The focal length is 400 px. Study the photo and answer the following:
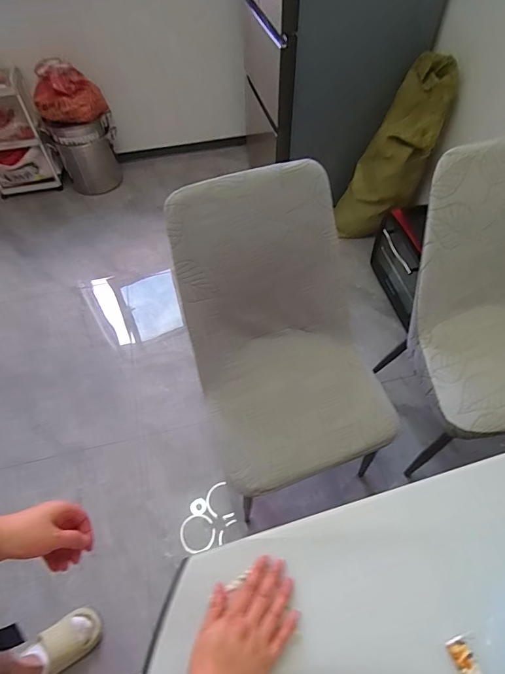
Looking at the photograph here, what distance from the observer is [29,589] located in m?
1.183

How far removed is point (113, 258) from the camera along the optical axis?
177.8cm

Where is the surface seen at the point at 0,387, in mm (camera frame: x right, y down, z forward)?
(-968, 192, 1544)

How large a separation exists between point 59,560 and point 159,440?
914 mm

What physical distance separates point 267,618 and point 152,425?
3.308 ft

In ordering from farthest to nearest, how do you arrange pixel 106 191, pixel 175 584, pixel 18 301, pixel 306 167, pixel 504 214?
pixel 106 191
pixel 18 301
pixel 504 214
pixel 306 167
pixel 175 584

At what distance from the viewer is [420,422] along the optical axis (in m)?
1.435

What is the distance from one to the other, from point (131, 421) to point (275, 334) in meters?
0.680

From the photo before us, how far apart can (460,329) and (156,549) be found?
3.617 feet

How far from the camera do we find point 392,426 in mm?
979

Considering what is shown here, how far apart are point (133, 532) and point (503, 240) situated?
4.470 feet

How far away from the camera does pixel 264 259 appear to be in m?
0.967

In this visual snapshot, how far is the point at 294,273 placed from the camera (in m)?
1.010

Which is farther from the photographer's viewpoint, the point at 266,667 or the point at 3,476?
the point at 3,476

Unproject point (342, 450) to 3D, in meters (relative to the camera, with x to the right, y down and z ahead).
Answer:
(0.213, 0.269, 0.952)

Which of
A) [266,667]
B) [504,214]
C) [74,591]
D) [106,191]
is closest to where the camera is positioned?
[266,667]

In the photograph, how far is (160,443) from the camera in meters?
1.413

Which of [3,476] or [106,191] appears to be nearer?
[3,476]

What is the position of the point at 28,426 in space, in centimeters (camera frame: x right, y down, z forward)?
(-80.3, 32.0, 144.2)

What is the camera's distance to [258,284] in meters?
1.007

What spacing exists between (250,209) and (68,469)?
107.0 cm

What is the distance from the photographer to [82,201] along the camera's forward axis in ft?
6.518

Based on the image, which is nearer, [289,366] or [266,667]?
[266,667]
